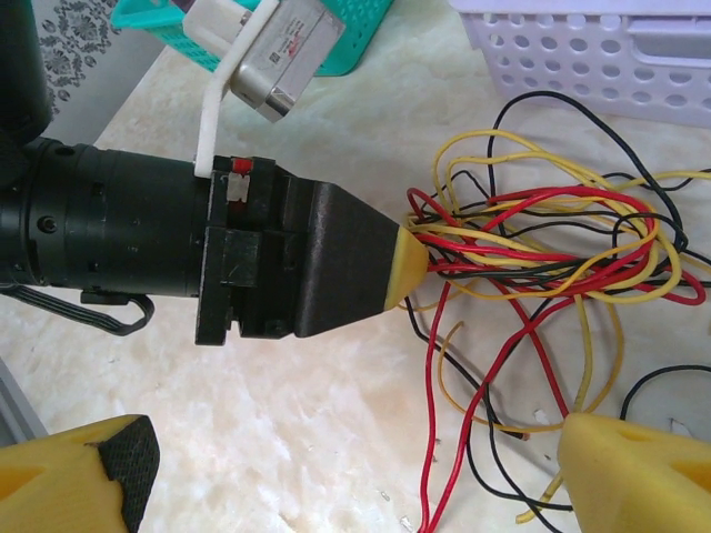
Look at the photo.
1. How much do the fingers need to go left or right to get in line with the teal basket at (x=159, y=17)? No need to be exact.
About 0.16 metres left.
2. Ignoring left-right and up-down, how far ahead of the fingers along the approach axis is the teal basket at (x=159, y=17)? No need to be exact.
0.34 metres or so.
3. How far is the teal basket at (x=159, y=17) displaced vertically from the end effector's aim, in the end effector frame? No need to be exact.
Looks like 0.11 metres up.
